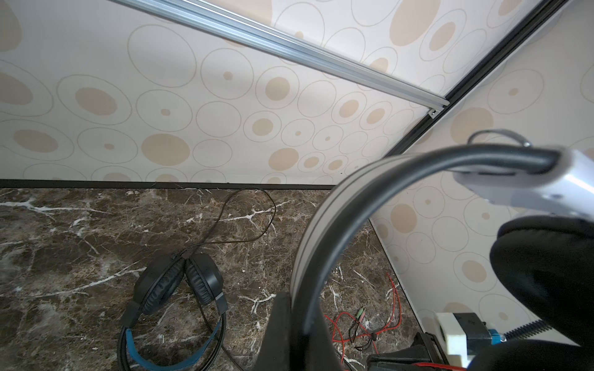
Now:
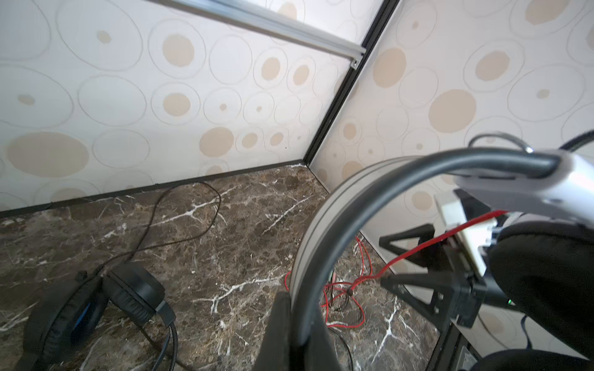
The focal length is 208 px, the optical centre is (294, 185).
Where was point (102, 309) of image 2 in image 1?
[179, 282]
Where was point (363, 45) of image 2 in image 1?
[446, 98]
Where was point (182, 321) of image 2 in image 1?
[229, 312]
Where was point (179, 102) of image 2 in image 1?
[265, 125]
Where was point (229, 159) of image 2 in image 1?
[289, 174]
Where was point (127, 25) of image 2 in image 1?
[247, 69]
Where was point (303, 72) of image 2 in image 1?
[378, 113]
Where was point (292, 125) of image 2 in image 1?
[353, 156]
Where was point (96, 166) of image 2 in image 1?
[191, 162]
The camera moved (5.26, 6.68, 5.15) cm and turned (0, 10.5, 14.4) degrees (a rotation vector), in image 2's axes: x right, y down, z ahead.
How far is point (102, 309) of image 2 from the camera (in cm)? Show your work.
In image 1: (179, 282)
Lens distortion: small, but non-square pixels can throw off triangulation
Depth ~ 34.8 cm
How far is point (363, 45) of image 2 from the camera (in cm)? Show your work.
In image 1: (446, 98)
Lens distortion: small, but non-square pixels can throw off triangulation
Depth ~ 66.7 cm
